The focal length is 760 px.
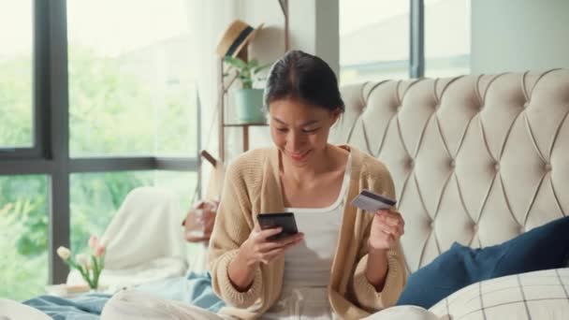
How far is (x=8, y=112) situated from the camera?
13.5ft

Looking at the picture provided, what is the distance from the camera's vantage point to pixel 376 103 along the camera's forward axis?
2.66m

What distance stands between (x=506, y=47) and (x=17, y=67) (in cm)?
303

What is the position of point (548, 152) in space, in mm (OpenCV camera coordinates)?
(771, -23, 2205)

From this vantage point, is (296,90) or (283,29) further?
(283,29)

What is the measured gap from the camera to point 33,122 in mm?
4180

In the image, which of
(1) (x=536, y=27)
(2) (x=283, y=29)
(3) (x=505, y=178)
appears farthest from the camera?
(1) (x=536, y=27)

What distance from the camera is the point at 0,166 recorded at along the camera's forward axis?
13.1ft

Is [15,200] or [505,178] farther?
[15,200]

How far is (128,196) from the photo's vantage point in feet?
13.6

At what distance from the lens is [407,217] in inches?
99.2

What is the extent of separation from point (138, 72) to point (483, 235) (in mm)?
2793

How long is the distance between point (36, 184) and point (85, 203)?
1.09 feet

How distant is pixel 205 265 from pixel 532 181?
2068 millimetres

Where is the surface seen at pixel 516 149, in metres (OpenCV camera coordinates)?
(0.70, -0.03, 2.27)

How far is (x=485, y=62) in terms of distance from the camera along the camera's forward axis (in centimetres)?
509

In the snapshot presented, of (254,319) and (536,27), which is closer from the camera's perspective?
(254,319)

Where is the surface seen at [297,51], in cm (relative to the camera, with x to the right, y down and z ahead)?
(3, -26, 185)

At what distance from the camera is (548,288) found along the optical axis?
5.08 ft

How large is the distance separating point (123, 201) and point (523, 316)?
11.2ft

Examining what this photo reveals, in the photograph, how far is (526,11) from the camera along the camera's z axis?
4.80m

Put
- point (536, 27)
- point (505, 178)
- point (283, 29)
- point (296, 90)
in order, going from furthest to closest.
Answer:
point (536, 27) → point (283, 29) → point (505, 178) → point (296, 90)

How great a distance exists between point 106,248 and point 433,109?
6.72 ft
